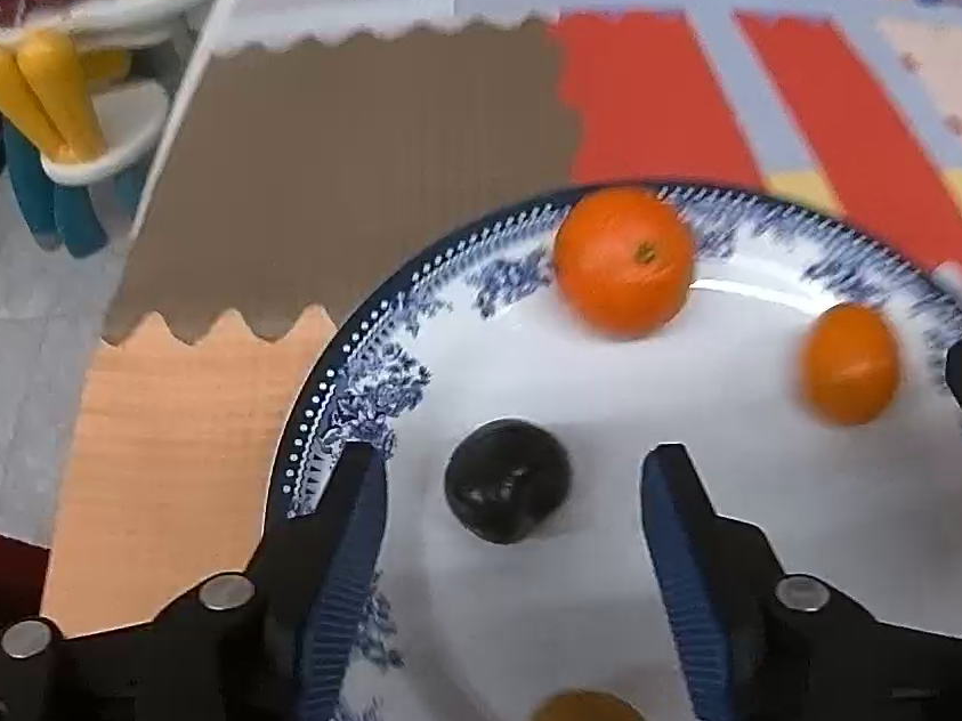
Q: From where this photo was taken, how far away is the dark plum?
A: 5.9 inches.
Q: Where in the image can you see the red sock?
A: This image doesn't seem to have a red sock in it.
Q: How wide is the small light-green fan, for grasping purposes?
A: The camera can't see the small light-green fan from here.
